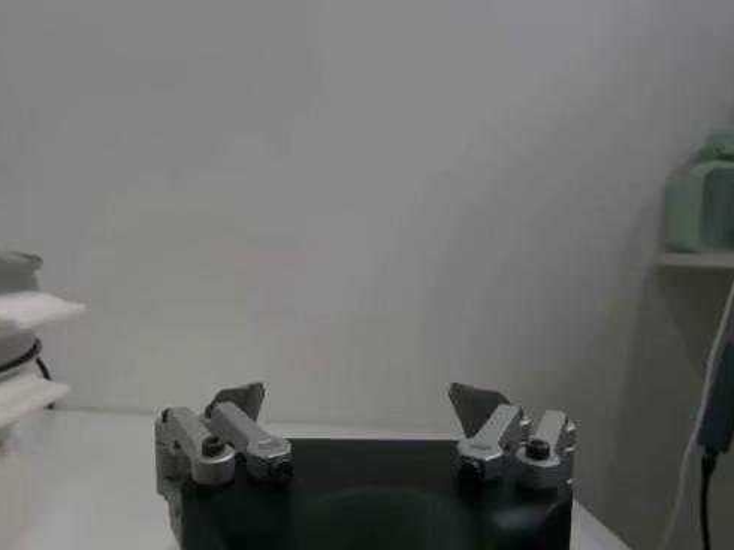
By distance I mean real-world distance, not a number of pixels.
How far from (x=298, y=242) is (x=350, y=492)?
1.808ft

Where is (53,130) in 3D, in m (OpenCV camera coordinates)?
(-0.413, -0.190, 0.614)

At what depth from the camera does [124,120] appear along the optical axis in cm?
62.5

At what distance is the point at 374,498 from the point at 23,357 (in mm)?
332

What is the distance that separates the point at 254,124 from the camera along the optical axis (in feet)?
2.127

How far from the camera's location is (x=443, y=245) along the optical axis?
2.294ft

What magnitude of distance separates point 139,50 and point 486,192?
50.4 centimetres

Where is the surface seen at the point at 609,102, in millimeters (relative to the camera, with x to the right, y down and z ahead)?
(343, -245, 716)

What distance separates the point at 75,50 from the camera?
2.000 ft

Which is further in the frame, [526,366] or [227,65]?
[526,366]

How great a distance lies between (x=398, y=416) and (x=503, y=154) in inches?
15.78

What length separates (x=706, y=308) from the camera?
76.5cm

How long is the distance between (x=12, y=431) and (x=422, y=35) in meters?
0.647

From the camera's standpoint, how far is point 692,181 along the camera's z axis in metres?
0.719

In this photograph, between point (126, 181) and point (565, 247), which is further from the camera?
point (565, 247)

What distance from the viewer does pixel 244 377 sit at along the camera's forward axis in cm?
67.4

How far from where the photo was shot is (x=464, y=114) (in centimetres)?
68.8

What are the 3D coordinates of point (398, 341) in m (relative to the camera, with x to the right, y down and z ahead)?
(0.043, 0.095, 0.701)

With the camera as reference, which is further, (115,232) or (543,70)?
(543,70)

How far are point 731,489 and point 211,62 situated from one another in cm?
97.3

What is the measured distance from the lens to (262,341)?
0.674 meters
